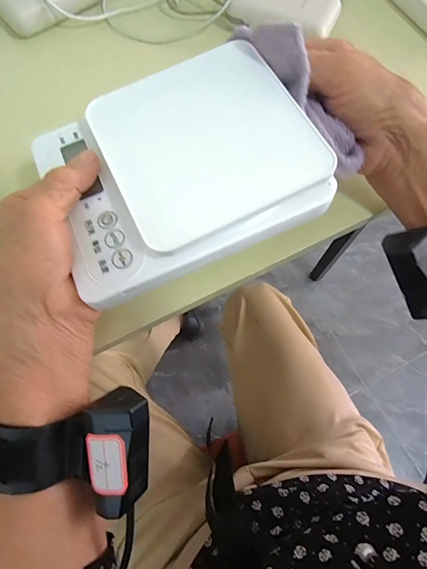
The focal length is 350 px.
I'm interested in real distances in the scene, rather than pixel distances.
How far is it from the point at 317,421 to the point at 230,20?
0.463m

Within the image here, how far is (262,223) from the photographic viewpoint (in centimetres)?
21.2

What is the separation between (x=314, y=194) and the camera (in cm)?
21.2

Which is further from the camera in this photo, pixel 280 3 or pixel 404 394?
pixel 404 394

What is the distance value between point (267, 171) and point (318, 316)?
0.865 m

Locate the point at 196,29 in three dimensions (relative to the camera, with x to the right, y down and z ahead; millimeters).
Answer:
(-18, -270, 369)

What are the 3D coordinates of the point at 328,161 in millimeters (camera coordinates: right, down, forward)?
(68, -73, 207)

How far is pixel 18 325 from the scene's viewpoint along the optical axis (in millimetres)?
190

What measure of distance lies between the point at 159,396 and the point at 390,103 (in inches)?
34.39

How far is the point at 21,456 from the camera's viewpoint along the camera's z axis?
7.47 inches

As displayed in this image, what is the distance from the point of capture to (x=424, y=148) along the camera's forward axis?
0.754 ft

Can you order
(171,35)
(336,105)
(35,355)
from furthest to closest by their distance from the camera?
1. (171,35)
2. (336,105)
3. (35,355)

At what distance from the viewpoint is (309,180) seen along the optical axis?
20.5cm

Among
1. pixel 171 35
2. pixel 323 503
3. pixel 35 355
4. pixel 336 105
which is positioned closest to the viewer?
pixel 35 355

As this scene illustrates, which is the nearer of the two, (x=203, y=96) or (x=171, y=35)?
(x=203, y=96)

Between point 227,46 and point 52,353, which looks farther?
point 227,46

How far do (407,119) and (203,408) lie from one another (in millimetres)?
853

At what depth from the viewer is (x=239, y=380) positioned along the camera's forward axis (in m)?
0.532

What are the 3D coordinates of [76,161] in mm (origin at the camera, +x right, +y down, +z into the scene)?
(-87, -78, 219)

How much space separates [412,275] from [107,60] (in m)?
0.382

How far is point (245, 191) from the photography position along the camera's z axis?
210mm

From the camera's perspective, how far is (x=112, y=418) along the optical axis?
193 millimetres

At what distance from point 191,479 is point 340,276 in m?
0.799
